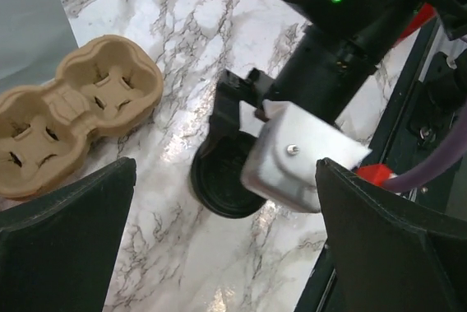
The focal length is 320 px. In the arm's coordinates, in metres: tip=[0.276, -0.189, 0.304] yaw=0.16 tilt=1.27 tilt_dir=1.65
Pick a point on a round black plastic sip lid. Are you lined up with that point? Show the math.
Round black plastic sip lid: pixel (218, 188)
Going straight down, the gripper lands at: (177, 221)
Error right in the image ≈ 0.030 m
Error up in the image ≈ 0.023 m
Image right, in the arm's axes = (cos(yaw), sin(yaw)) = (cos(0.16), sin(0.16)) = (0.987, 0.159)
Image up, in the arm's axes = (-sin(yaw), cos(yaw)) = (-0.159, 0.987)
Move = error right × image right + error up × image up = 0.030 × (0.987, 0.159) + 0.023 × (-0.159, 0.987) = (0.026, 0.027) m
New position = tip + move = (0.276, -0.189) + (0.026, 0.027) = (0.302, -0.162) m
Length of the move = √(0.026² + 0.027²) = 0.037 m
Lined up (within 0.02 m)? 0.037 ≥ 0.02, so no
